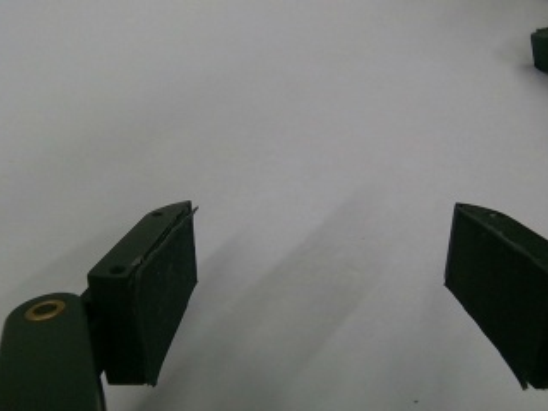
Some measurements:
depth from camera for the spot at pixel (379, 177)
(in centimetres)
14.4 centimetres
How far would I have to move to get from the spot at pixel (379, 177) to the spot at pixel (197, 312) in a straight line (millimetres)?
83 millimetres
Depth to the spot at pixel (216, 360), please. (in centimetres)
10.7 centimetres
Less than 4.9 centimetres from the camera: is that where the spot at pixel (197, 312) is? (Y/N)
N
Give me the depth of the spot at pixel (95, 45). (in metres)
0.154 metres
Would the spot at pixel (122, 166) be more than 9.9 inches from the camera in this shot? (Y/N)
N
